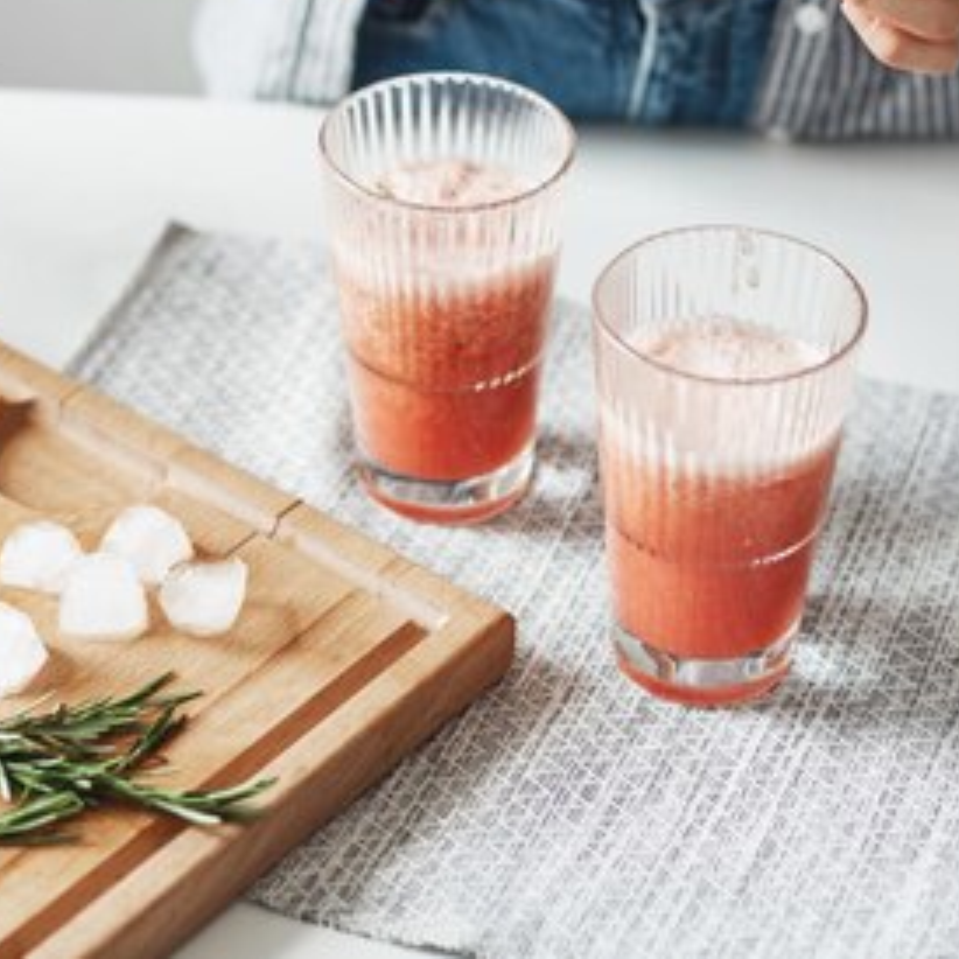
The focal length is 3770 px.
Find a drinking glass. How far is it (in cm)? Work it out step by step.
Pixel: (719, 449)
Edges: (698, 701), (736, 229)
Apparent size = √((736 - 698)² + (701 - 229)²) = 474 px
Real size ≈ 13.6 cm
Depth = focal length × real size / apparent size = 3770 × 13.6 / 474 = 108.2 cm
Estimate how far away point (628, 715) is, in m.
1.103
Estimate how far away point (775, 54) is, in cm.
137.5
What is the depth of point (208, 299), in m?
1.271
